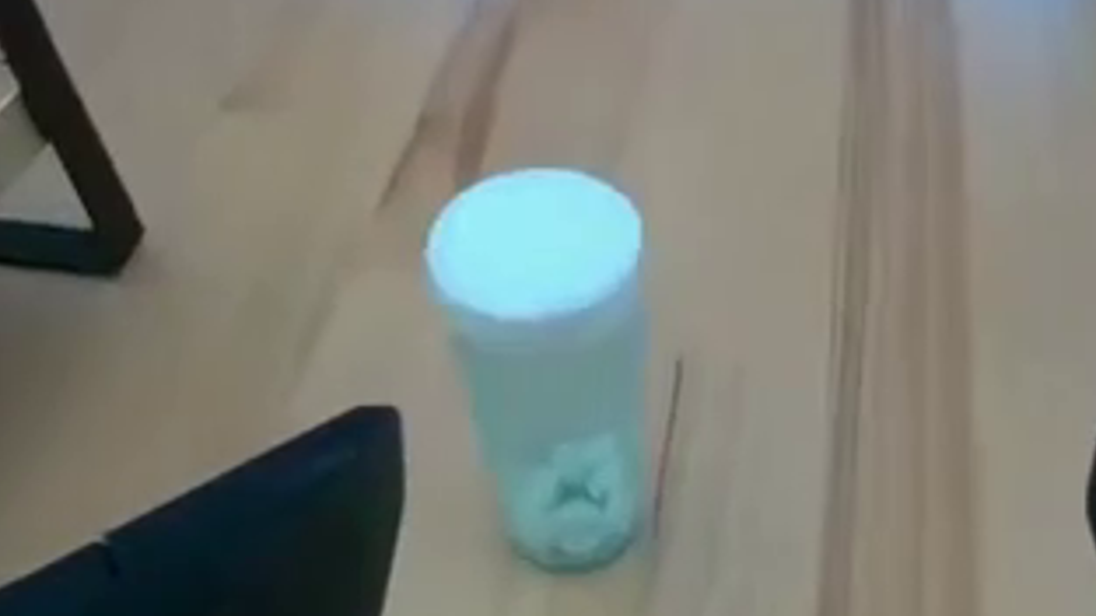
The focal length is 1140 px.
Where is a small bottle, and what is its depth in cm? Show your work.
Location: (540, 232)
Opposite edges: (464, 373), (646, 365)
Size in pixels = sqrt((646 - 464)**2 + (373 - 365)**2) = 182 px
True size ~ 2.4 cm
Depth = focal length * true size / size in pixels = 1140 * 2.4 / 182 = 15.0 cm
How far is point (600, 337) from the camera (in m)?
0.138
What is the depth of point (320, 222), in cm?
23.3
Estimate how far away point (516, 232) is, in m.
0.141
